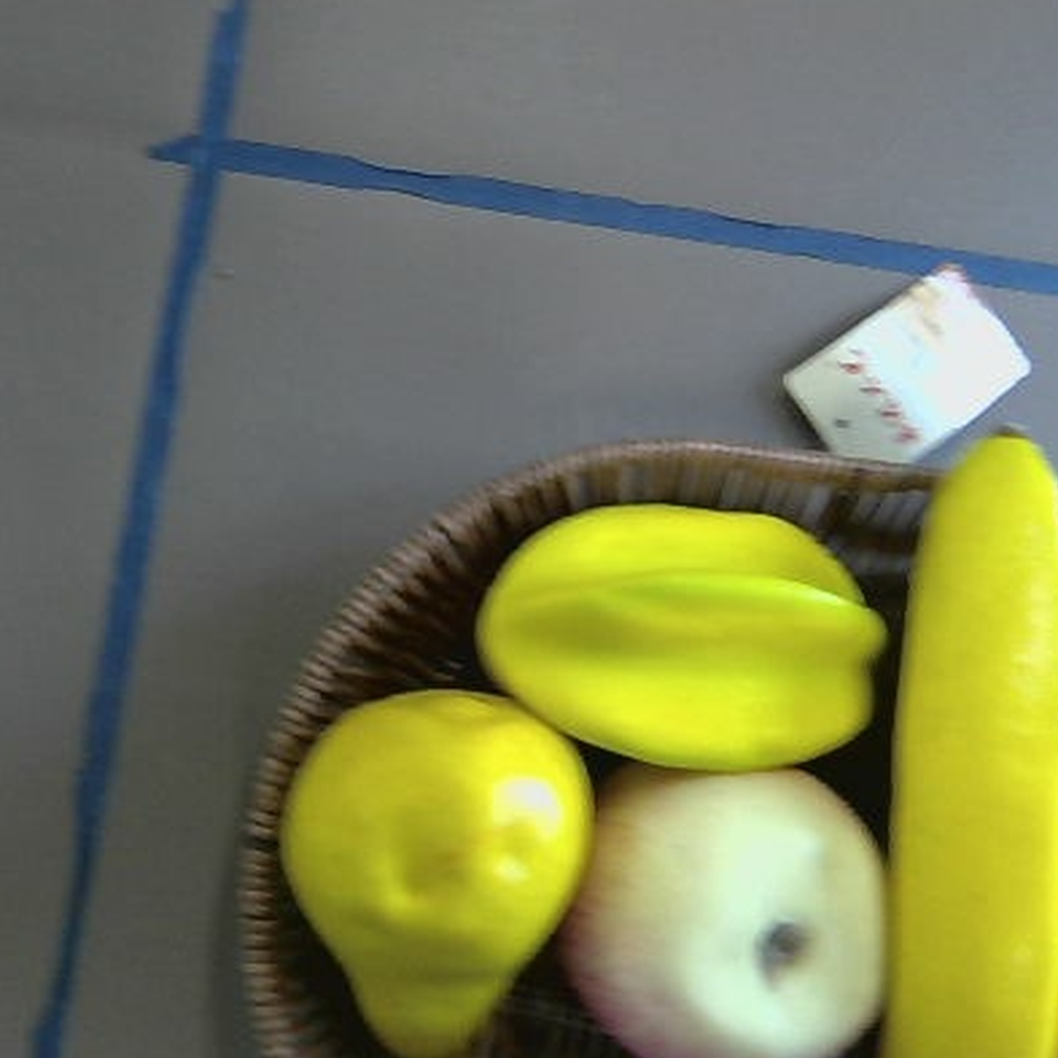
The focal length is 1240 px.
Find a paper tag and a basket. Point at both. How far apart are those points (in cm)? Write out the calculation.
Paper tag: at (895, 386), depth ≈ 38.1 cm
Basket: at (397, 633), depth ≈ 33.4 cm
Difference in the image plane ≈ 16.7 cm
Depth difference = 38.1 - 33.4 = 4.7 cm
Total distance = sqrt(difference in the image plane^2 + depth difference^2) = sqrt(16.7^2 + 4.7^2) = 17.3 cm
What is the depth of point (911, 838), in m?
0.280
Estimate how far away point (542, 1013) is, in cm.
34.6
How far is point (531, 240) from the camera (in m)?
0.385
